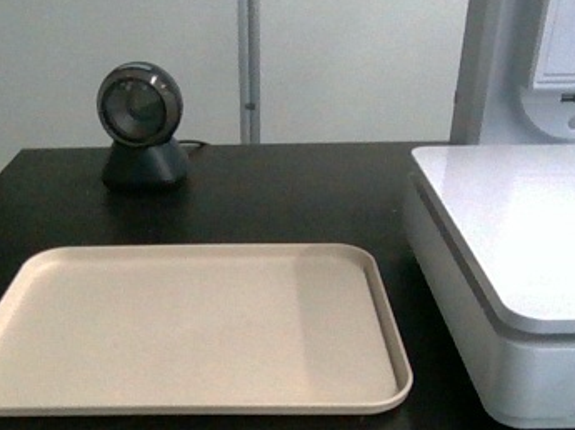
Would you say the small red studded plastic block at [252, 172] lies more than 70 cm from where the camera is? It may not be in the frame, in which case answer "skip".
skip
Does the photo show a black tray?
nope
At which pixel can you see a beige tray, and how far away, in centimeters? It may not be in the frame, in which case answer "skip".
[184, 330], 49.1 cm
